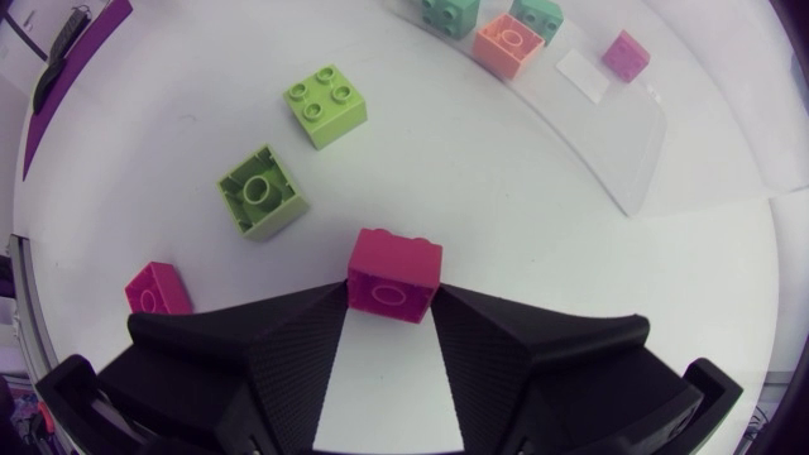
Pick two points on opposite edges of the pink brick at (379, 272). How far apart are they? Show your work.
Physical span ≈ 3.7 cm
Edges: (348, 265), (437, 285)
Apparent span = sqrt((437 - 348)^2 + (285 - 265)^2) = 91 px
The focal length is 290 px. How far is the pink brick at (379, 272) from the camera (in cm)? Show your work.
Depth = focal length * physical span / apparent span = 290 * 3.7 / 91 = 11.8 cm
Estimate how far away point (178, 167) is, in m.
0.141
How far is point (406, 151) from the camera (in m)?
0.143
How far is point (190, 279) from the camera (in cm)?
12.6
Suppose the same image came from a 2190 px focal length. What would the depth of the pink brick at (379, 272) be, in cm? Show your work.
Depth = focal length * physical span / apparent span = 2190 * 3.7 / 91 = 89.0 cm
